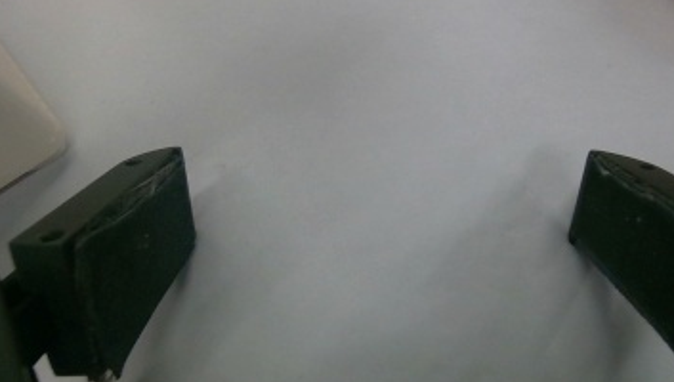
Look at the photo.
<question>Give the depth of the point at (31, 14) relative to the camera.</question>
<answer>It's 12.5 cm away.</answer>
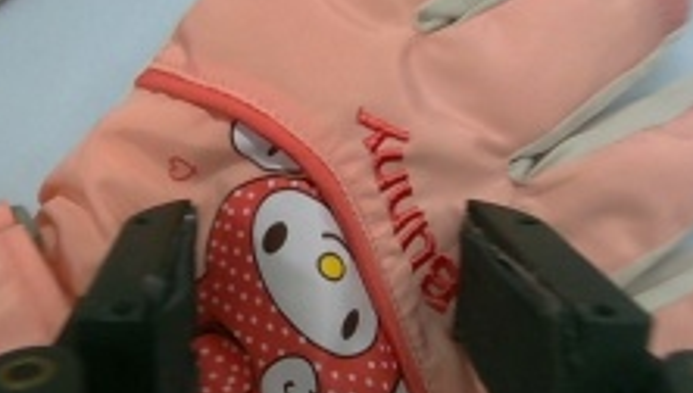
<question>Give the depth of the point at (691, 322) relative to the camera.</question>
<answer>It's 10.5 cm away.</answer>
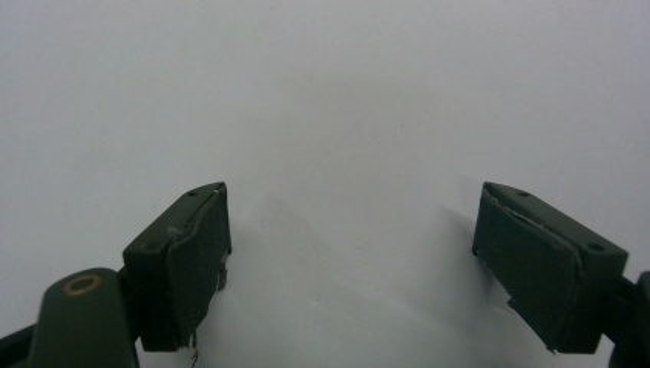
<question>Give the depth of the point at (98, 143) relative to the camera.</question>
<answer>It's 12.5 cm away.</answer>
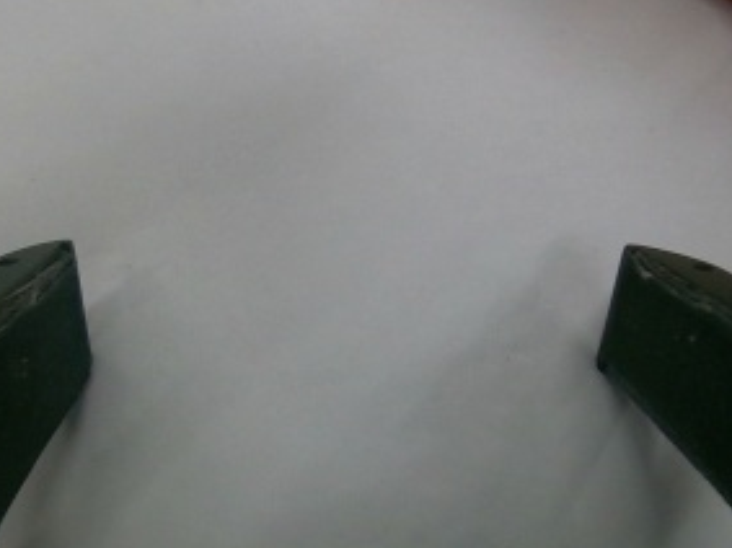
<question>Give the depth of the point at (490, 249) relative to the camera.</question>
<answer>It's 11.1 cm away.</answer>
